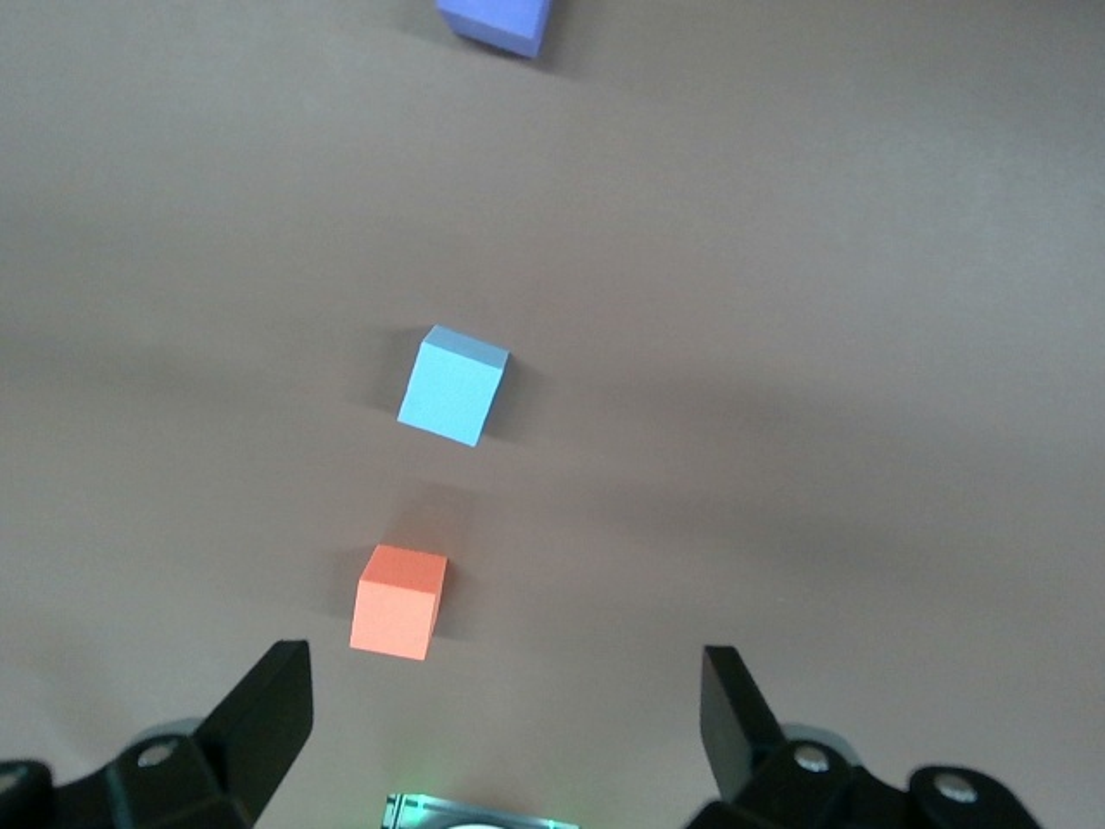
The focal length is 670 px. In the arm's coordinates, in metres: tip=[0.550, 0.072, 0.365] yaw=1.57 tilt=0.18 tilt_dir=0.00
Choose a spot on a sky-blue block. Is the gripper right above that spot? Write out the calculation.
Sky-blue block: at (458, 367)
Spot straight below the gripper: (536, 355)
Offset right in the picture: about -0.053 m
Offset up in the picture: about 0.005 m
Picture right, in the arm's axes = (cos(yaw), sin(yaw)) = (cos(1.57), sin(1.57)) = (0.001, 1.000)
Picture up, in the arm's axes = (-sin(yaw), cos(yaw)) = (-1.000, 0.001)
Move = offset right * picture right + offset up * picture up = -0.053 * (0.001, 1.000) + 0.005 * (-1.000, 0.001) = (-0.005, -0.053) m
New position = tip + move = (0.550, 0.072) + (-0.005, -0.053) = (0.545, 0.019) m
Distance to move = sqrt((-0.005)^2 + (-0.053)^2) = 0.053 m
Lined up (within 0.02 m)? 0.053 >= 0.02, so no
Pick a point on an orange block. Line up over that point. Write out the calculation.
Orange block: at (401, 582)
Spot straight below the gripper: (536, 355)
Offset right in the picture: about -0.110 m
Offset up in the picture: about -0.171 m
Picture right, in the arm's axes = (cos(yaw), sin(yaw)) = (cos(1.57), sin(1.57)) = (0.001, 1.000)
Picture up, in the arm's axes = (-sin(yaw), cos(yaw)) = (-1.000, 0.001)
Move = offset right * picture right + offset up * picture up = -0.110 * (0.001, 1.000) + (-0.171) * (-1.000, 0.001) = (0.171, -0.110) m
New position = tip + move = (0.550, 0.072) + (0.171, -0.110) = (0.721, -0.038) m
Distance to move = sqrt(0.171^2 + (-0.110)^2) = 0.203 m
Lined up to begin with (within 0.02 m)? 0.203 >= 0.02, so no
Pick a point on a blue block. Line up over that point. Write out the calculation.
Blue block: at (496, 26)
Spot straight below the gripper: (536, 355)
Offset right in the picture: about -0.018 m
Offset up in the picture: about 0.213 m
Picture right, in the arm's axes = (cos(yaw), sin(yaw)) = (cos(1.57), sin(1.57)) = (0.001, 1.000)
Picture up, in the arm's axes = (-sin(yaw), cos(yaw)) = (-1.000, 0.001)
Move = offset right * picture right + offset up * picture up = -0.018 * (0.001, 1.000) + 0.213 * (-1.000, 0.001) = (-0.213, -0.018) m
New position = tip + move = (0.550, 0.072) + (-0.213, -0.018) = (0.337, 0.054) m
Distance to move = sqrt((-0.213)^2 + (-0.018)^2) = 0.214 m
Lined up to begin with (within 0.02 m)? 0.214 >= 0.02, so no
